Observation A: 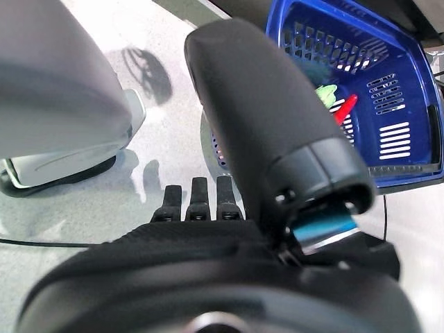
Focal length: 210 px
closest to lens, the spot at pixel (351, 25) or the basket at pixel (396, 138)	the spot at pixel (351, 25)
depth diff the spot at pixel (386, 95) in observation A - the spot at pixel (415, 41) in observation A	2.6 inches
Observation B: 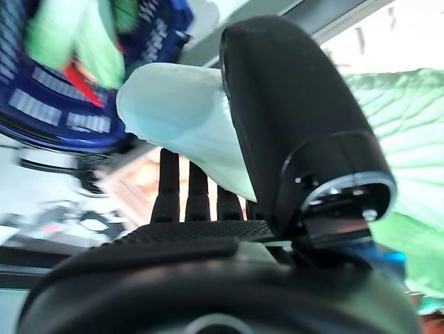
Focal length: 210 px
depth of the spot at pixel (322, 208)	2.2 inches
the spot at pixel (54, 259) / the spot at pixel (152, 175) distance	47.0 inches
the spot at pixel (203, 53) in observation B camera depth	28.1 inches
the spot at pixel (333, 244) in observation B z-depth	2.1 inches
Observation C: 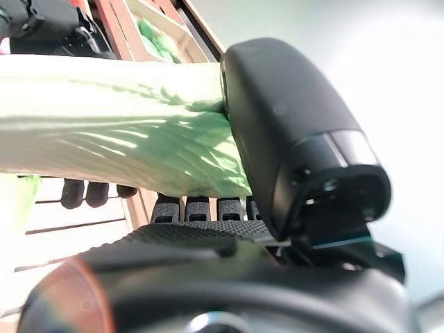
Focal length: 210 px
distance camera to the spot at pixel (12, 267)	15.2 inches
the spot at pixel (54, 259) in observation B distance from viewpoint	46.8 inches
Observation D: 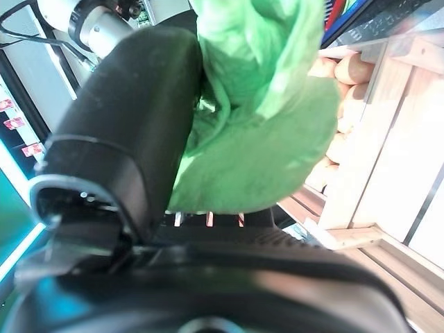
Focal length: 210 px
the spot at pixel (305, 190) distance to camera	20.7 inches
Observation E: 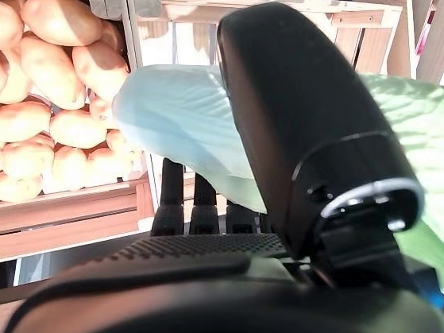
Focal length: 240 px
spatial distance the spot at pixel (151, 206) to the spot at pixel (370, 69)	19.0 inches
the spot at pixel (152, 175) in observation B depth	18.4 inches
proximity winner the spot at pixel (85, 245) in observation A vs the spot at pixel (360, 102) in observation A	the spot at pixel (85, 245) in observation A
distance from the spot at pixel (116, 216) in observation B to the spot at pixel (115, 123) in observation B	28.7 inches
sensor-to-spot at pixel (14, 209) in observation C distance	17.5 inches
